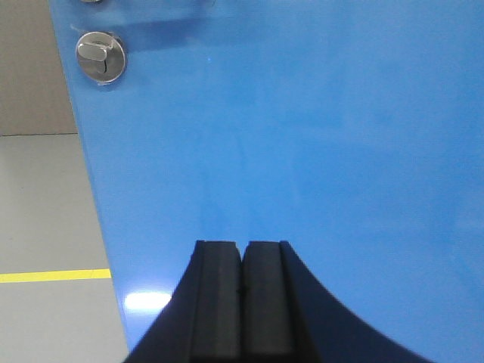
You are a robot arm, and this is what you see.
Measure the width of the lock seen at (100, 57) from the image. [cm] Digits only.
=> 4.9
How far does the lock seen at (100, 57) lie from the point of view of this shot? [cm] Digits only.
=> 38.8
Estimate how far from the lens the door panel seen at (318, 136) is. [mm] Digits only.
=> 436
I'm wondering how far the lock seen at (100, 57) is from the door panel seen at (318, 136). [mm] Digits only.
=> 251
